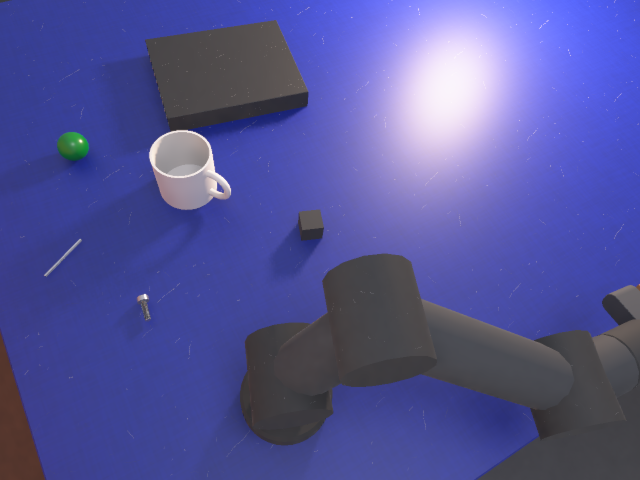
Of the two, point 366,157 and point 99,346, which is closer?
point 99,346

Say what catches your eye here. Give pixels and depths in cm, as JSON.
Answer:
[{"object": "mug", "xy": [184, 161], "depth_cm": 83.2}, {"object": "block", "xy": [310, 225], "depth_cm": 77.0}, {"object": "box", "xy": [225, 75], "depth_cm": 89.6}, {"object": "ball", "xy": [72, 146], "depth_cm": 79.9}]

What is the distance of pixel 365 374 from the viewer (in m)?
0.445

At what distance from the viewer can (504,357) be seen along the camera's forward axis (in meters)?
0.486

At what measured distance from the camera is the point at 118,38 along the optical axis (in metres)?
0.968

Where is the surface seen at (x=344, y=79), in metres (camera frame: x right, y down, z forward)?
(0.045, -0.291, 0.964)

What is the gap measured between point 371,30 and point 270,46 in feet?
0.726

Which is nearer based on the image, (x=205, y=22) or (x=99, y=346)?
(x=99, y=346)

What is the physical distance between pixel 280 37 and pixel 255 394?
656mm

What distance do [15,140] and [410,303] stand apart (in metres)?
0.704

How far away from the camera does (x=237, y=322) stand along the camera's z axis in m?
0.723

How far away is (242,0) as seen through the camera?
1.046 m

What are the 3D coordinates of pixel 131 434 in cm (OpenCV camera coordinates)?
(-22.4, 23.2, 64.6)

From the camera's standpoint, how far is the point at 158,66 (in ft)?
2.933

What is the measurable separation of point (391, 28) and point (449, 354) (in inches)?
30.57

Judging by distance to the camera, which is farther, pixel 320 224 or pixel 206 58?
pixel 206 58

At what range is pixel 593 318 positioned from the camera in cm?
76.5

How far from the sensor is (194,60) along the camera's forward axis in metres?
0.907
